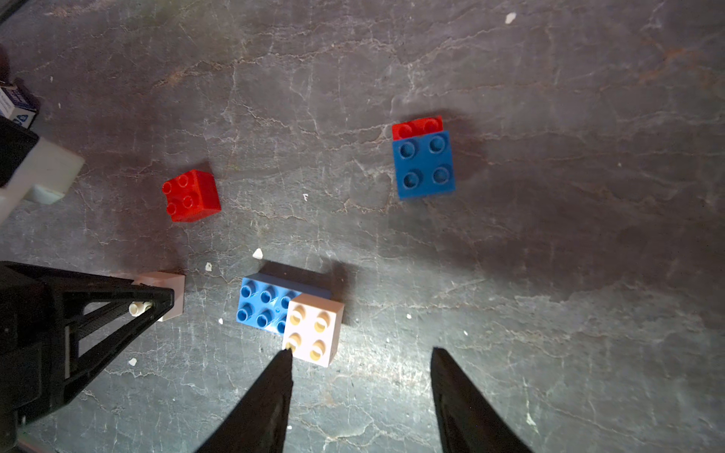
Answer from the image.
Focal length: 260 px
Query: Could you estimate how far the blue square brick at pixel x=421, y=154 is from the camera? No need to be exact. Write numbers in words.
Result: one hundred forty-three millimetres
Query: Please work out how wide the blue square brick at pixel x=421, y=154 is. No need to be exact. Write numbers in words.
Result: thirty-one millimetres
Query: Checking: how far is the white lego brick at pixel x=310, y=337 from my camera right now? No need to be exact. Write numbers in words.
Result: one hundred fifty-six millimetres
